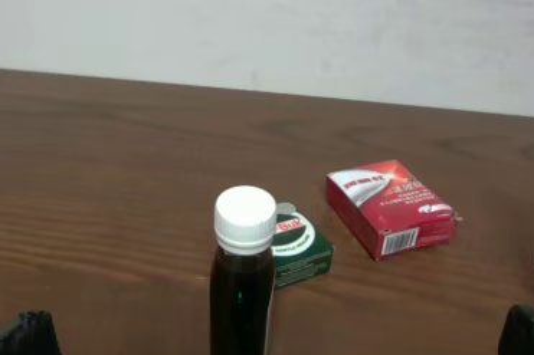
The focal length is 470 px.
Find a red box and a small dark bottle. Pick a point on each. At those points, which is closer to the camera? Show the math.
Red box: pixel (400, 220), depth ≈ 34.9 cm
Small dark bottle: pixel (243, 210), depth ≈ 21.4 cm
Comparison: 21.4 < 34.9
Closer: small dark bottle
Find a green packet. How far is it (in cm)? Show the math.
Position in the image: (301, 249)
Edge pixels: (298, 211), (306, 278)
Apparent size = √((306 − 298)² + (278 − 211)²) = 67 px
True size ≈ 4.9 cm
Distance = focal length × true size ÷ apparent size = 470 × 4.9 ÷ 67 = 34.4 cm
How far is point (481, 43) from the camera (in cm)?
55.7
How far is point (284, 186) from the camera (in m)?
0.434
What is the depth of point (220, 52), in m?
0.590
